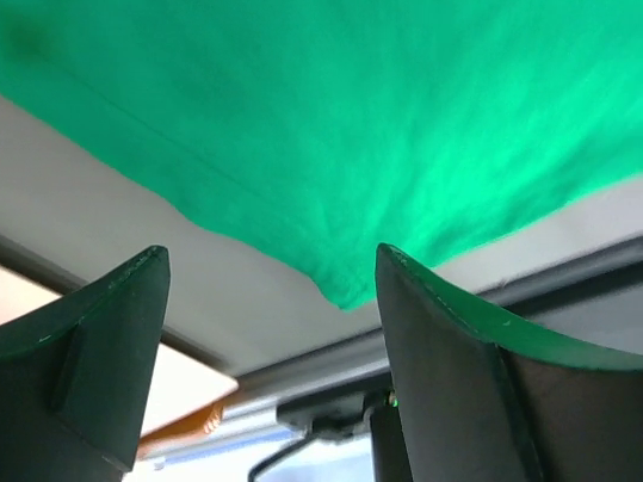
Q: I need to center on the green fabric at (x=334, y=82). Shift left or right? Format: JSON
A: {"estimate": "right"}
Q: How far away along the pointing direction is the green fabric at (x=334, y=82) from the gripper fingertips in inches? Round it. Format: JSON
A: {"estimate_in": 2}
